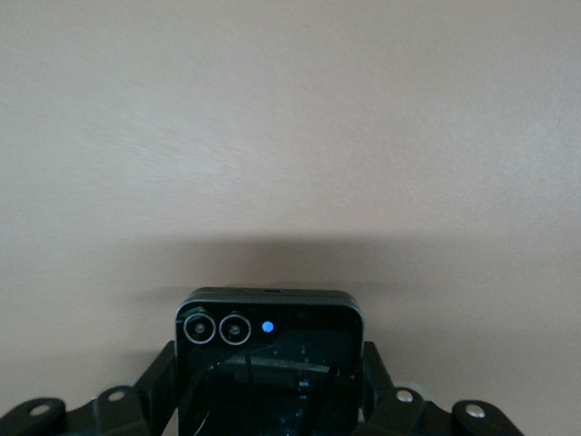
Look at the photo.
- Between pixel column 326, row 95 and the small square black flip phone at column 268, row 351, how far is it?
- 11.9 cm.
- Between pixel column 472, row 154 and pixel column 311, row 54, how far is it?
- 9.6 cm.
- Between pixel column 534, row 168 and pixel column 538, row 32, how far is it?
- 7.0 cm.
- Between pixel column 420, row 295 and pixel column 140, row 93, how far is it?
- 17.0 cm.
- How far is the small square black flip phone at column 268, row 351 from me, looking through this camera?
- 13.4 cm.
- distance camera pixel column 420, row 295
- 18.3 cm.
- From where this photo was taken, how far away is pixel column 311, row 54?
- 17.0 cm.
